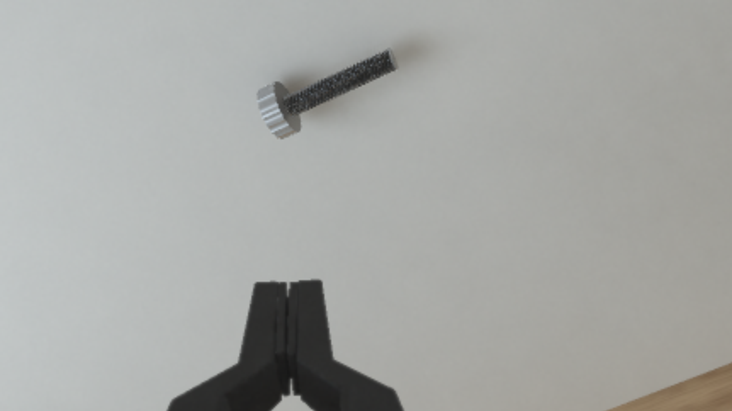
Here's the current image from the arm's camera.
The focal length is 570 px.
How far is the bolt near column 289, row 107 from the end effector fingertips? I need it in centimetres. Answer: approx 8.8 cm
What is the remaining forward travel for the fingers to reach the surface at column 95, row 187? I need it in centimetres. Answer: That'd be 10.5 cm.
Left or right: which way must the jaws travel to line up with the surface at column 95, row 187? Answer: Left, judging by the image.
